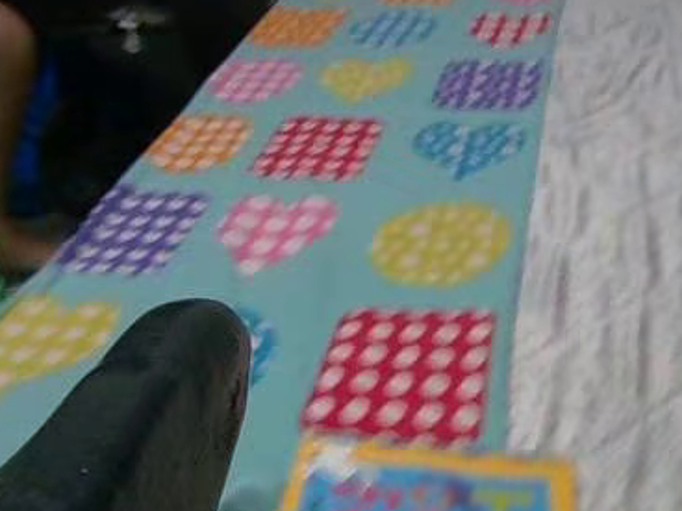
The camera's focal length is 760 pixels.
Is point x=462, y=391 at a shallower depth than point x=369, y=197? Yes or no? -> yes
Is point x=219, y=284 at a shallower depth than point x=360, y=26? Yes or no? -> yes
Is point x=492, y=117 at a shallower depth than point x=6, y=469? Yes or no? -> no
From the camera, how far is point x=175, y=313? A rough figure will do. -> approximately 9 cm
What's the 3D distance point x=6, y=469 to point x=175, y=313? A rough figure will do. -> approximately 3 cm
